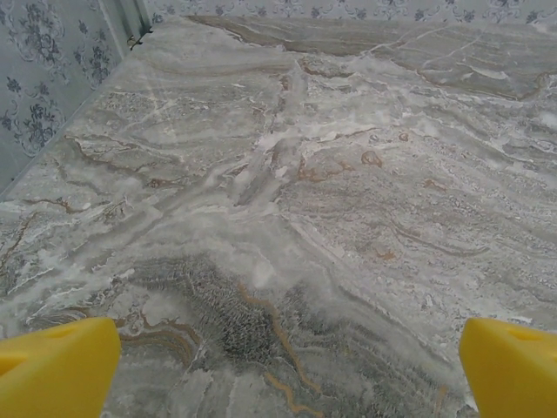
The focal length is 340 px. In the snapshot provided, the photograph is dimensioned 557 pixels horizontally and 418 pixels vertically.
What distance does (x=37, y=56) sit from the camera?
0.339 metres

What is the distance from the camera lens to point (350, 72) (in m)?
0.299

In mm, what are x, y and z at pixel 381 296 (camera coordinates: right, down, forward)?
(51, 43, 167)

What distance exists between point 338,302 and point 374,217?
0.058 metres

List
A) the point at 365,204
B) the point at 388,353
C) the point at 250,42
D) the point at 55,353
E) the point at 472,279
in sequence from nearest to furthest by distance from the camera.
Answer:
1. the point at 55,353
2. the point at 388,353
3. the point at 472,279
4. the point at 365,204
5. the point at 250,42

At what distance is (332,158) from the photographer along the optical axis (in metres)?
0.230

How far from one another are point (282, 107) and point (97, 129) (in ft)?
0.476

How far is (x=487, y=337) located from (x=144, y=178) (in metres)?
0.207

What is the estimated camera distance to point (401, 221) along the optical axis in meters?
0.195

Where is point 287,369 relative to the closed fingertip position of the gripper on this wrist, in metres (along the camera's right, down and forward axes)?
(0.003, 0.035, 0.055)

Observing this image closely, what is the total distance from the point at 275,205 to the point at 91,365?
138 millimetres

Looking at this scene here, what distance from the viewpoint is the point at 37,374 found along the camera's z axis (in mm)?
67

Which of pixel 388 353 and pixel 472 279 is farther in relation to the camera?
pixel 472 279

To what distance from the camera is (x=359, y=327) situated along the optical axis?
0.517 feet

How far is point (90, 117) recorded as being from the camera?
0.273 meters

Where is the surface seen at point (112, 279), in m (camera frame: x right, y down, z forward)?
(-0.087, 0.037, 0.179)

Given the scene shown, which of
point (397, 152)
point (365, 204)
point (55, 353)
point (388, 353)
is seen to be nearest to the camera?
point (55, 353)

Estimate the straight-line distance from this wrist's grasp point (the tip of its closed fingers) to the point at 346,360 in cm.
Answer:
7.0

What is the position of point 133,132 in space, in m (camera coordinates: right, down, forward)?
(-0.109, -0.058, 0.258)

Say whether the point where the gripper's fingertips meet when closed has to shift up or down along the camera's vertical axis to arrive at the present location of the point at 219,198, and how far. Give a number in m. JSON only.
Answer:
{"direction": "up", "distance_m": 0.041}

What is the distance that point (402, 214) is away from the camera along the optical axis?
0.649ft

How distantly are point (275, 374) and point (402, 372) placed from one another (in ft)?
0.178

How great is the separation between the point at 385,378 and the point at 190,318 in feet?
0.303

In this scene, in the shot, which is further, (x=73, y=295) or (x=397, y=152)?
(x=397, y=152)

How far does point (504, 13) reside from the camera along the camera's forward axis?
0.364 m

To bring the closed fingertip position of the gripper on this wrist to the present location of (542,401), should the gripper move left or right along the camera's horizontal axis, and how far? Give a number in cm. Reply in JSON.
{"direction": "right", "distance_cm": 4.9}

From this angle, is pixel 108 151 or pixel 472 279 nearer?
pixel 472 279
